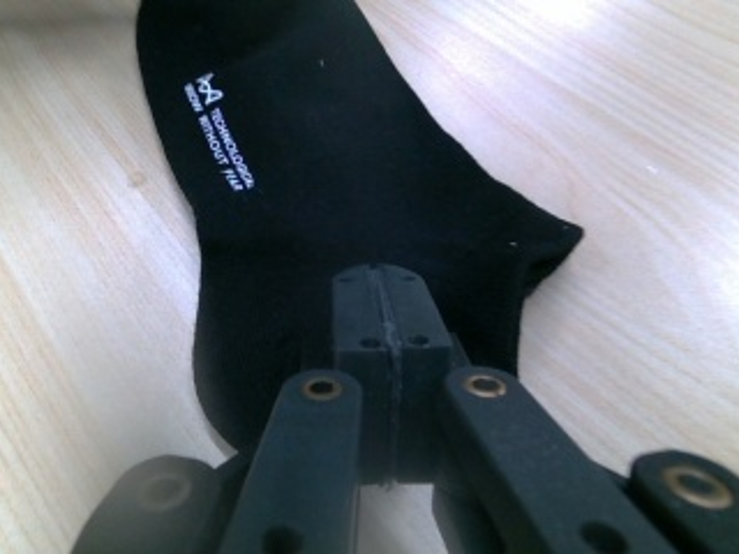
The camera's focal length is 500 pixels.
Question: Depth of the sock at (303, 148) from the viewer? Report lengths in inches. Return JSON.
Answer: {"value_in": 5.9}

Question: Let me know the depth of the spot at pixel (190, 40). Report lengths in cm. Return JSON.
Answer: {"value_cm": 17.7}

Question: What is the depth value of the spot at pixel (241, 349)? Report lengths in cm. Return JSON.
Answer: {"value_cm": 10.4}

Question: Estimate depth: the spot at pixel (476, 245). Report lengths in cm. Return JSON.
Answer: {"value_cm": 12.8}

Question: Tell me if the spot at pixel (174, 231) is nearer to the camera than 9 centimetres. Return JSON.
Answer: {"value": false}

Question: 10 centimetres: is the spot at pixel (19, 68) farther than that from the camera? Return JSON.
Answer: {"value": true}

